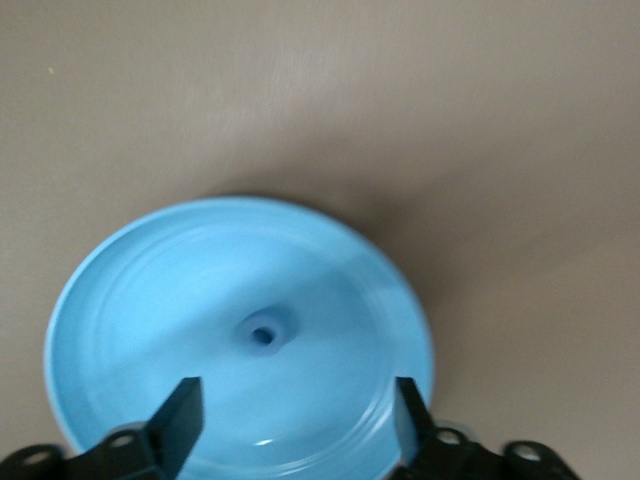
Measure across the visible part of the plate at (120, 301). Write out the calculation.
Real size ≈ 19.1 cm
Edge pixels: (46, 339), (430, 339)
Size in the image = 430 − 46 = 384 px
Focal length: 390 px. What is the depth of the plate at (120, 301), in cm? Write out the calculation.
Distance from the camera = focal length × real size / size in the image = 390 × 19.1 / 384 = 19.4 cm
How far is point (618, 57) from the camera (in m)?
0.187
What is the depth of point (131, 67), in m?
0.181
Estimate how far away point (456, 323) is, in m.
0.223
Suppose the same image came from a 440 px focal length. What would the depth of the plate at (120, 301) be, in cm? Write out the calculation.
Distance from the camera = focal length × real size / size in the image = 440 × 19.1 / 384 = 21.9 cm
